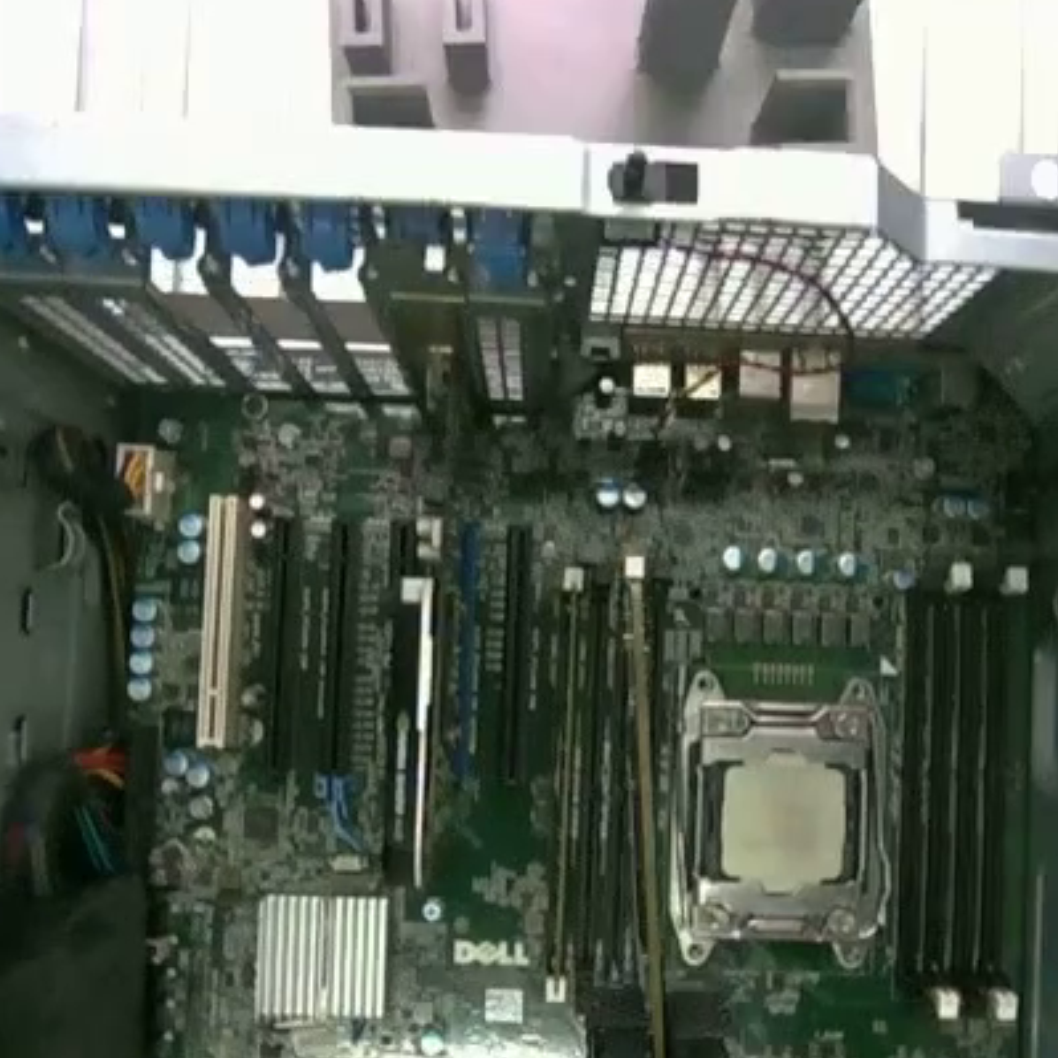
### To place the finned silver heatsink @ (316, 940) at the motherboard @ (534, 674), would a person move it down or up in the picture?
up

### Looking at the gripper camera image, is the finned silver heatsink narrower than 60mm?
Yep.

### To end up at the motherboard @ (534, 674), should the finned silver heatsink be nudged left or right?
right

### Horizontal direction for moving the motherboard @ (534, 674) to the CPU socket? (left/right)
right

